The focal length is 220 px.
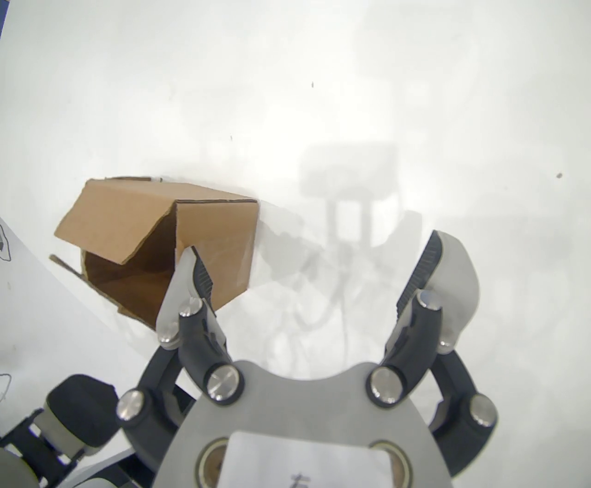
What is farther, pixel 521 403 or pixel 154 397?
pixel 521 403

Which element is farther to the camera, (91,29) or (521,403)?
(91,29)

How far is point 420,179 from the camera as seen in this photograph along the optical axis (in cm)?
14.7

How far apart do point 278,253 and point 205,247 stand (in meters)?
0.065

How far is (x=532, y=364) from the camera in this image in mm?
140

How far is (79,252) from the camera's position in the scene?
0.881 feet

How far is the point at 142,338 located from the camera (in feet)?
0.817

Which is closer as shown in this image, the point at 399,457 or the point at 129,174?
the point at 399,457

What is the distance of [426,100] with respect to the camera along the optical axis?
141 millimetres

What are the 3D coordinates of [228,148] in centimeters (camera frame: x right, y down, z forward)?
(-6.3, -7.2, 18.5)

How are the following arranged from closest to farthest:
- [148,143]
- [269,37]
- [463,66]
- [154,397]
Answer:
[154,397] → [463,66] → [269,37] → [148,143]

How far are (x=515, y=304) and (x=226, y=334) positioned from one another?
0.748 ft

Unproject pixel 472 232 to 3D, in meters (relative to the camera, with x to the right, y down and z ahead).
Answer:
(0.109, 0.000, 0.142)

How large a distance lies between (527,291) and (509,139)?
9.6cm

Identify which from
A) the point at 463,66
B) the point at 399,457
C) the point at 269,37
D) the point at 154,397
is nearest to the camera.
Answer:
the point at 399,457

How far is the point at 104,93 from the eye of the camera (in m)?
0.221

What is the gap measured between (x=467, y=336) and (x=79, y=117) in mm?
441

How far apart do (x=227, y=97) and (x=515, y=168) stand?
0.690ft

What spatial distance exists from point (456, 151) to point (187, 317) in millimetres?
172

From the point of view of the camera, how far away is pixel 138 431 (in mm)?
57

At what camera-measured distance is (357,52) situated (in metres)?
0.148

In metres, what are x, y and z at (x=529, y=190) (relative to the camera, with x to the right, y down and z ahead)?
(0.137, -0.026, 0.130)

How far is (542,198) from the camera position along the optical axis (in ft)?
0.423
